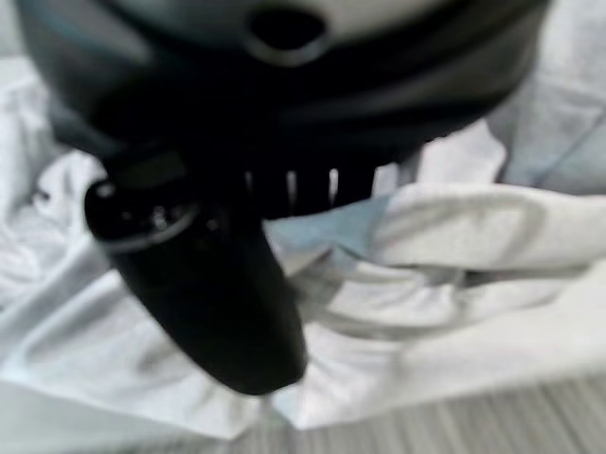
Depth reading at pixel (281, 323)? 0.080 m
From this vantage point, how far off is pixel (183, 68)? 0.063 m
how much further is pixel (599, 163) than pixel (173, 178) from the cam 0.092 m
How far does pixel (470, 30) lie from the point of view of this shot? 0.090 m
Estimate the camera's range to pixel (196, 354). 0.075 m
In the actual world, pixel (599, 163) is how far from pixel (183, 68)? 0.205 m
Depth reading at pixel (244, 26)? 0.063 m
Measure how far pixel (196, 354) and pixel (470, 30) are from each other. 0.127 m
